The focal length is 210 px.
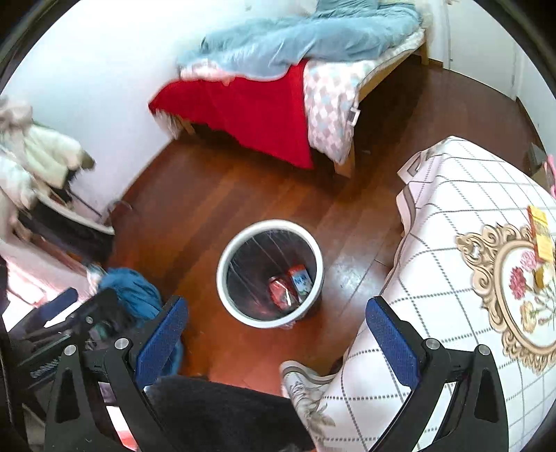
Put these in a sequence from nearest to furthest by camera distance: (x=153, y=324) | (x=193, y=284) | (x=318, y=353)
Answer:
(x=153, y=324) → (x=318, y=353) → (x=193, y=284)

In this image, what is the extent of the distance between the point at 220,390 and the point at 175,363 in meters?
0.414

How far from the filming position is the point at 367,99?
3.647ft

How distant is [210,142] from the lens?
1.376m

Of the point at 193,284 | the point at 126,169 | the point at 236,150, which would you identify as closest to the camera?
the point at 193,284

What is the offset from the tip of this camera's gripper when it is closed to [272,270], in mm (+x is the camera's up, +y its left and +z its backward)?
(-70, 14, -544)

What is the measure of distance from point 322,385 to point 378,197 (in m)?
0.706

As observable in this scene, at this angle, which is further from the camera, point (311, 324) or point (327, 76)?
point (311, 324)

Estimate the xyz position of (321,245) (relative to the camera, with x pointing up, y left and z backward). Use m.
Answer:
(-0.032, -0.163, -0.759)

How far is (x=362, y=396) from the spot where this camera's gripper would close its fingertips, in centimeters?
17.1

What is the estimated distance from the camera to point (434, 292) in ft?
0.646

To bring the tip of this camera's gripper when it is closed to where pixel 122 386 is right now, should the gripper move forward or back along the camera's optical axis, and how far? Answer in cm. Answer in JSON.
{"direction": "back", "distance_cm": 8.8}

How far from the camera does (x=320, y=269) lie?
42.8 centimetres

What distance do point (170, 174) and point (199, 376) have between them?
129.4cm

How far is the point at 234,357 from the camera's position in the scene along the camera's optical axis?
2.156 ft

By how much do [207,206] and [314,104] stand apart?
0.724 metres

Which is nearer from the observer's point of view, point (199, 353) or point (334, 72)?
point (334, 72)

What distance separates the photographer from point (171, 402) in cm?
22.2

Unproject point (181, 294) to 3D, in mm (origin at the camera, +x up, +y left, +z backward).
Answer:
(-253, 413, -849)

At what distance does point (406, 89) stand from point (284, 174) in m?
1.213

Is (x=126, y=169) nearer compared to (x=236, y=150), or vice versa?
(x=236, y=150)

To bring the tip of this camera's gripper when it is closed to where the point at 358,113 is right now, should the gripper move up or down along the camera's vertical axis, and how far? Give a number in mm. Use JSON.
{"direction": "up", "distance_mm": 392}

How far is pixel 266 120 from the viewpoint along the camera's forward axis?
769 millimetres

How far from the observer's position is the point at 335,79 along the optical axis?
0.475 metres

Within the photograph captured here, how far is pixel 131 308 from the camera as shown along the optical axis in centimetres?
64.6

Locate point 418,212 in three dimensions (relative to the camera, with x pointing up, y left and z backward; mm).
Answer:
(44, -265, -334)

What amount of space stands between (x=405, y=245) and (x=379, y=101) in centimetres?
124.8
